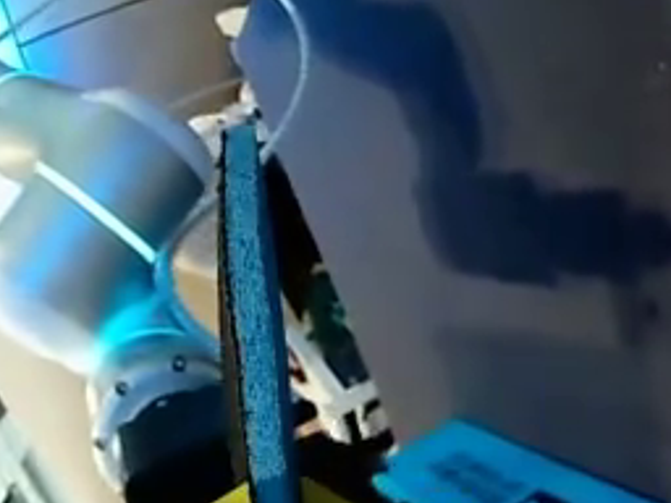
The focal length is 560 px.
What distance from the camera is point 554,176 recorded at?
382 millimetres

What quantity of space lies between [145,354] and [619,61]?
326mm

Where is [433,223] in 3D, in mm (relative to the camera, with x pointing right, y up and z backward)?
(103, 29, -575)

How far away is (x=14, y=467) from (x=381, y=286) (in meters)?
6.751

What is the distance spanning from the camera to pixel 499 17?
0.361m

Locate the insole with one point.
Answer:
(255, 320)

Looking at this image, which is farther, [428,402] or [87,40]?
[87,40]

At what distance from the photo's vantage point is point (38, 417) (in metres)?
2.090

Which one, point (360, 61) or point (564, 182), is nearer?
point (564, 182)

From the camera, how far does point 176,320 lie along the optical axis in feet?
1.119

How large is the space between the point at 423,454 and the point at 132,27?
73.20 inches

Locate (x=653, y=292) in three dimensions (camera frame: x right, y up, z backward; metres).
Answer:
(0.216, -0.025, -0.330)

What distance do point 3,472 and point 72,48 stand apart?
6.010 meters

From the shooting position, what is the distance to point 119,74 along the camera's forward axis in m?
1.869

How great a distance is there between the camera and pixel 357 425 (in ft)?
5.650

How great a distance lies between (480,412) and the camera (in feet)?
2.086

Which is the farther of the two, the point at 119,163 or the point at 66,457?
the point at 66,457

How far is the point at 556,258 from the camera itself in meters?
0.415
